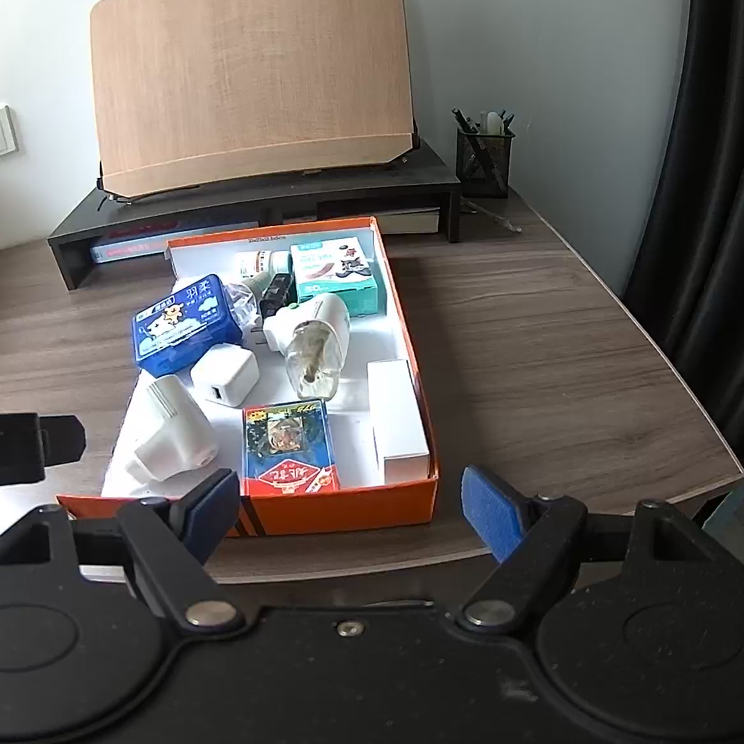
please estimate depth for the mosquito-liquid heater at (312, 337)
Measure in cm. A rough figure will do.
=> Its depth is about 35cm.
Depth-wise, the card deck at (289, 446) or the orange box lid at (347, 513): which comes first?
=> Should be the orange box lid.
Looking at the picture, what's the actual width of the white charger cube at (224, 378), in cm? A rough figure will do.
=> 5cm
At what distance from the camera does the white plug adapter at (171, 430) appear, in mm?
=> The depth is 284mm.
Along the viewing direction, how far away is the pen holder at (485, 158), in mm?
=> About 608mm from the camera.
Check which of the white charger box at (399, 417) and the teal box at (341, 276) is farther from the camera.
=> I'd go with the teal box.
